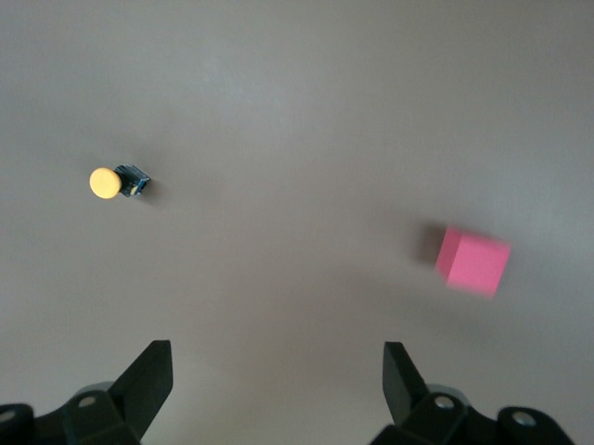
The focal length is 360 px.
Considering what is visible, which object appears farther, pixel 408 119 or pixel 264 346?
pixel 264 346

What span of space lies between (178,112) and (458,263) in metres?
0.414

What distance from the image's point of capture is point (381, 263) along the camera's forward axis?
1.647ft

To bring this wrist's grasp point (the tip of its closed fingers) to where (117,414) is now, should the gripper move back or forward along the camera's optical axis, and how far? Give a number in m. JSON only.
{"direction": "back", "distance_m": 0.066}

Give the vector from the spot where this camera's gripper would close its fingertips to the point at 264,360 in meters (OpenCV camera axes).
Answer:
(-0.044, 0.145, 0.390)

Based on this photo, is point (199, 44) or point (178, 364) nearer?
point (199, 44)

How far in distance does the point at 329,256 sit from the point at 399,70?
25.9 cm

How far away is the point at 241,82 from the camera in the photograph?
0.475 meters

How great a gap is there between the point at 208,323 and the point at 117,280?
0.515 feet

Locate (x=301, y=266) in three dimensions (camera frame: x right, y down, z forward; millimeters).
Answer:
(2, 57, 517)

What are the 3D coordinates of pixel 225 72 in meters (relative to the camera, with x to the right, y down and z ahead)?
(-0.098, -0.204, 0.474)

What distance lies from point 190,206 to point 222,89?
16.8 centimetres

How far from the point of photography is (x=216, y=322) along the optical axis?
0.551m

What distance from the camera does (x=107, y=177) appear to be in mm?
442

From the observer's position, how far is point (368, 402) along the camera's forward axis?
549 millimetres

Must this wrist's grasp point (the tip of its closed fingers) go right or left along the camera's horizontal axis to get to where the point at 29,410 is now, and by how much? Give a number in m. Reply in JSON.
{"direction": "left", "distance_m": 0.065}

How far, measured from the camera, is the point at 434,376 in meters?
0.528

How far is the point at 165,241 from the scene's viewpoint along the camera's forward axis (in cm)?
53.3

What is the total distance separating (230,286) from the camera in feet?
1.758

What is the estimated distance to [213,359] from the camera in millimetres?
565

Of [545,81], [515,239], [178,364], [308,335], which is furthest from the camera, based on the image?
[178,364]

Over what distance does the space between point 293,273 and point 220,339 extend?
161mm

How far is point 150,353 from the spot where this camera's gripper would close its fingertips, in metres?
0.056

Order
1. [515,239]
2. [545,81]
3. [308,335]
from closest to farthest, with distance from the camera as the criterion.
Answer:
1. [545,81]
2. [515,239]
3. [308,335]

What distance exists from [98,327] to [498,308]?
1.999 feet

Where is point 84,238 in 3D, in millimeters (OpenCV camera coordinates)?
(-330, 19, 549)
